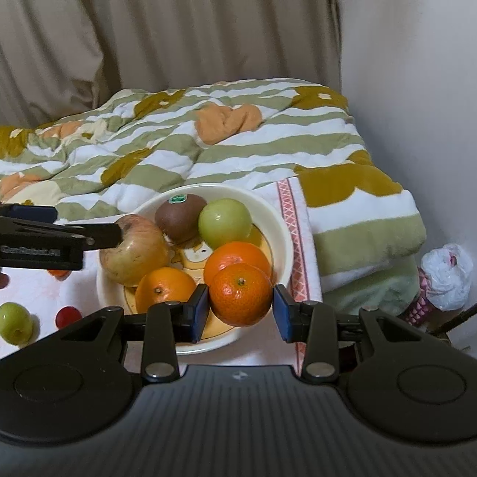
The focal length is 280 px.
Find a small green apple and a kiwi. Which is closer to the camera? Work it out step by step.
Small green apple: at (13, 323), depth: about 21.5 cm
Kiwi: at (180, 218), depth: about 28.4 cm
Depths: 21.5 < 28.4
Closer: small green apple
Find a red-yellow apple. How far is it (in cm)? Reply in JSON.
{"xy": [134, 251], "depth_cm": 23.4}
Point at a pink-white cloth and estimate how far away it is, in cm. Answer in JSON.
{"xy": [37, 290], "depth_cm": 29.0}
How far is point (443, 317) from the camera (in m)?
0.521
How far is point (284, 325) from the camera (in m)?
0.106
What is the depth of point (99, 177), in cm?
73.9
